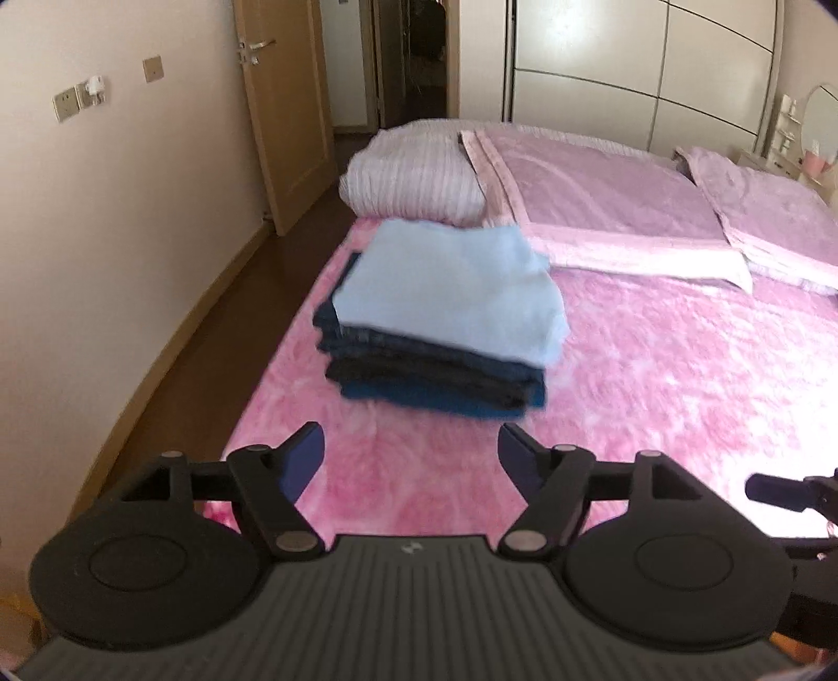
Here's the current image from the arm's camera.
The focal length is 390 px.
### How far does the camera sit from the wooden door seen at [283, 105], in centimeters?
169.3

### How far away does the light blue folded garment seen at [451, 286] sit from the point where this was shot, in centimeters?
47.7

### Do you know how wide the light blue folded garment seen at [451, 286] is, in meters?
0.272

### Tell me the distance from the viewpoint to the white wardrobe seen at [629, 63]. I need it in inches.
61.8

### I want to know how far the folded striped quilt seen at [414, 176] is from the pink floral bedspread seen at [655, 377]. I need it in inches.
26.7

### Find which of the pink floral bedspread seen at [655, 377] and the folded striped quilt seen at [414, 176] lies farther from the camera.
folded striped quilt

